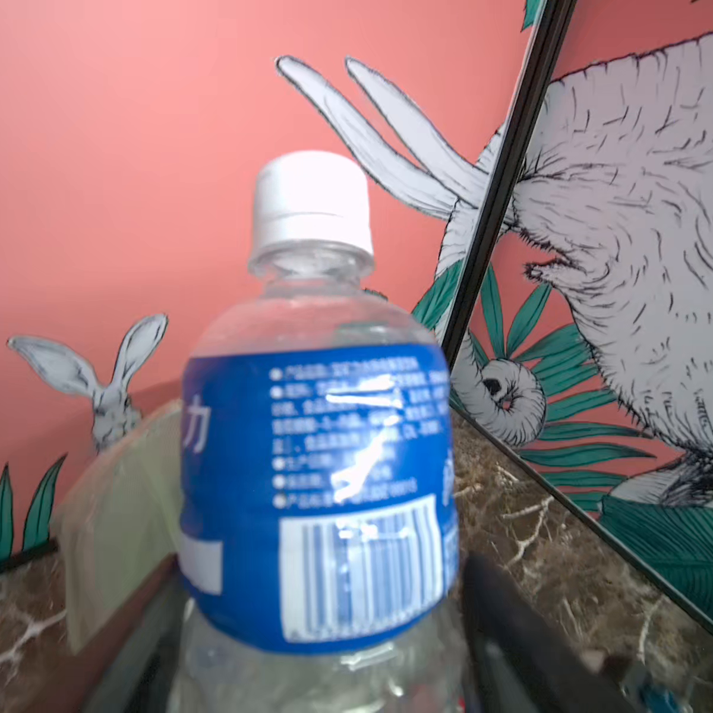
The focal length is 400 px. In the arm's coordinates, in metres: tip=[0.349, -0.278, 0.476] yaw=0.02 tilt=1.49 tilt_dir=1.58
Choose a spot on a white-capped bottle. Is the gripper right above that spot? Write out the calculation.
White-capped bottle: pixel (317, 553)
Going straight down, the gripper lands at: (317, 575)
Offset right in the image ≈ -0.003 m
Offset up in the image ≈ -0.013 m (as if seen from straight overhead; perspective puts the point's pixel above the landing spot)
Image right, in the arm's axes = (cos(yaw), sin(yaw)) = (cos(0.02), sin(0.02)) = (1.000, 0.020)
Image up, in the arm's axes = (-sin(yaw), cos(yaw)) = (-0.020, 1.000)
Move = offset right × image right + offset up × image up = -0.003 × (1.000, 0.020) + (-0.013) × (-0.020, 1.000) = (-0.003, -0.013) m
Goal = tip + move = (0.349, -0.278) + (-0.003, -0.013) = (0.346, -0.291) m
Distance to move = √((-0.003)² + (-0.013)²) = 0.013 m
Lined up (within 0.02 m)? 0.013 < 0.02, so yes
